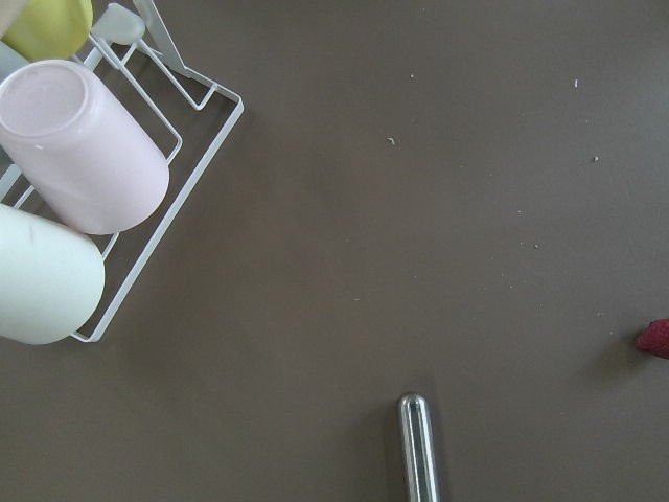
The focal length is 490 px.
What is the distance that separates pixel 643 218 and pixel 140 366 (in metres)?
0.430

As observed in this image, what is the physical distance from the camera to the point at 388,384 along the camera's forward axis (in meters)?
0.379

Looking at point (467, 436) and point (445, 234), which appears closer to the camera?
point (467, 436)

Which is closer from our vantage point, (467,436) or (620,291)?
(467,436)

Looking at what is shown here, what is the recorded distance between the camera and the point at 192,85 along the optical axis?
415 millimetres

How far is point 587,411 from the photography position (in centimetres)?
38.1

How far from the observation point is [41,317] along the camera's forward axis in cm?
27.0

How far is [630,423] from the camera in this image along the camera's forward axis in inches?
15.00

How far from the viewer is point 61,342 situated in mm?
374

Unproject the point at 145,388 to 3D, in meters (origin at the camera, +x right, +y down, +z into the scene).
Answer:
(-0.144, 0.103, 0.371)

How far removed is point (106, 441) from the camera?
363mm

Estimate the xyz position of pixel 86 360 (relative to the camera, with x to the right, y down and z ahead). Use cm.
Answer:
(-19.1, 8.2, 37.3)

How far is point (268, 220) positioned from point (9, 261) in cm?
19.4

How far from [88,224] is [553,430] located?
0.364 m

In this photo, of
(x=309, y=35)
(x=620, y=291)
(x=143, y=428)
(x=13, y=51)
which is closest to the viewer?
(x=13, y=51)

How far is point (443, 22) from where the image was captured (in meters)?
0.438

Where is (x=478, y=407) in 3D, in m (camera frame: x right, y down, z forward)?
(0.112, 0.120, 0.379)

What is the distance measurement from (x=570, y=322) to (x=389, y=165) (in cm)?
19.5

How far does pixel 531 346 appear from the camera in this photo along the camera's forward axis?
0.389m

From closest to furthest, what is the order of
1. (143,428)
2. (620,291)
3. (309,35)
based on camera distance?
(143,428) < (620,291) < (309,35)

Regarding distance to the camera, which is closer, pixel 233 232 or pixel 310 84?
pixel 233 232

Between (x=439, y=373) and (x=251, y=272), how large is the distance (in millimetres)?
169

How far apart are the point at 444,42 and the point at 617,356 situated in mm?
304
